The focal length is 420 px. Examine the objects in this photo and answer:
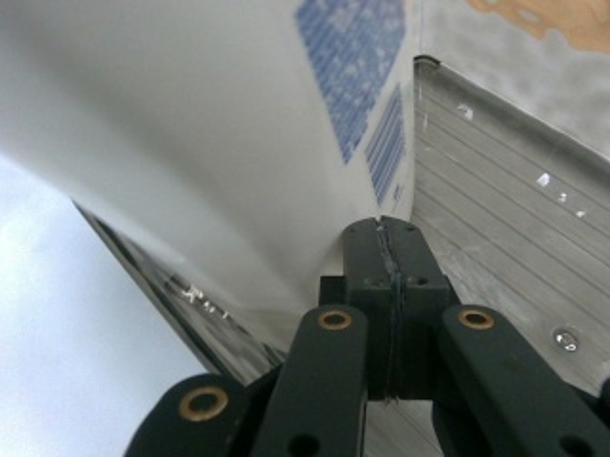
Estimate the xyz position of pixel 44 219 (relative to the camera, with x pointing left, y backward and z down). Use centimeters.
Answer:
(12.5, -21.1, -0.4)

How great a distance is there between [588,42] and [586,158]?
0.160ft

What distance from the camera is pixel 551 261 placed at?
148 millimetres

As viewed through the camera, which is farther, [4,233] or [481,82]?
[4,233]

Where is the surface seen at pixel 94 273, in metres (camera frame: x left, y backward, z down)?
(0.093, -0.192, 0.020)

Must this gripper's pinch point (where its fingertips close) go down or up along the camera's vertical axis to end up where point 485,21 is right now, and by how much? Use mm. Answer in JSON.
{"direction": "up", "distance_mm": 90}

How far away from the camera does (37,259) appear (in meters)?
0.20

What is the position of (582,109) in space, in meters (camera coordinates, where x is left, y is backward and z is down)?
(-0.109, -0.153, -0.047)

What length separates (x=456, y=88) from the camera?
0.620 feet

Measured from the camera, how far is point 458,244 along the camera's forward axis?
0.520ft

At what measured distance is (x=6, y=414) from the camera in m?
0.17

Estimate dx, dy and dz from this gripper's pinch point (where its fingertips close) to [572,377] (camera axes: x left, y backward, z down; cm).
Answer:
(-7.1, -2.0, 4.4)

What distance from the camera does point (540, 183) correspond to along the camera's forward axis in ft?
0.53

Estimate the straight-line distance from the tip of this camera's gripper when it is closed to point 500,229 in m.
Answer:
0.07

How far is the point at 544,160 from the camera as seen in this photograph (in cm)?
16.5

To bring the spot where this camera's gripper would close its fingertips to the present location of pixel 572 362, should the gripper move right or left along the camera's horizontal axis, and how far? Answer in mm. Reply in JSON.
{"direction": "right", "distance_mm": 72}

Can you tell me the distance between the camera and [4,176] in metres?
0.23

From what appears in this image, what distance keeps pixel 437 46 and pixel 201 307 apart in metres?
0.16

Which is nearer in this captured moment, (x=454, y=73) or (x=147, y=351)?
(x=147, y=351)

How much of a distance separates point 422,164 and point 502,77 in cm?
5.3

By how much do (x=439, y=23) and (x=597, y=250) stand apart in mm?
117

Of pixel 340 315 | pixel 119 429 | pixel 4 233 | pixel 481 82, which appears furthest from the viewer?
pixel 4 233

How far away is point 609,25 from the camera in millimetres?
123

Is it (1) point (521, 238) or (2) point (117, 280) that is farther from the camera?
(2) point (117, 280)

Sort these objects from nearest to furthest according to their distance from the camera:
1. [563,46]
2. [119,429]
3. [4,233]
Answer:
[563,46] → [119,429] → [4,233]
